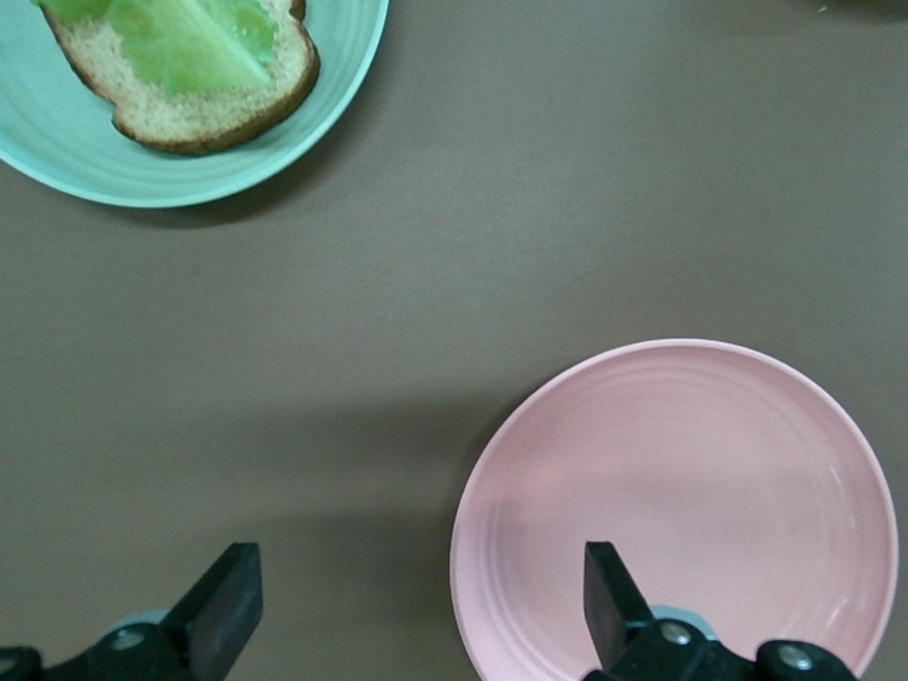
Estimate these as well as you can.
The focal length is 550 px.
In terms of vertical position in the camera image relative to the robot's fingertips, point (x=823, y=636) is further down.
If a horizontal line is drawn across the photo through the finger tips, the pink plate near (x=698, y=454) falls above it.
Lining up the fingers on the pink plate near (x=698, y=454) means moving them 0.124 meters right and 0.003 meters up.
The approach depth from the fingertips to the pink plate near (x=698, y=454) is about 0.096 meters.
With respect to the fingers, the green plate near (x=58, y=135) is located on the left.
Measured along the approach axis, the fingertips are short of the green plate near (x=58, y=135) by 0.086 meters.
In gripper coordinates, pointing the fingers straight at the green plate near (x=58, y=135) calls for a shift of 0.164 meters left and 0.147 meters up.
